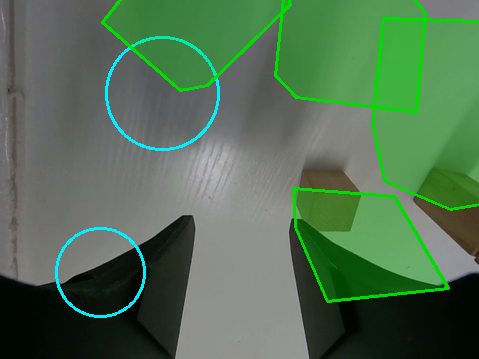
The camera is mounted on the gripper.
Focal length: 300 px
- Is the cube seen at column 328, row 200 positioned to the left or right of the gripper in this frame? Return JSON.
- {"answer": "right"}
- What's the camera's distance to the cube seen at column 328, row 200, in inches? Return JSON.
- {"answer_in": 7}
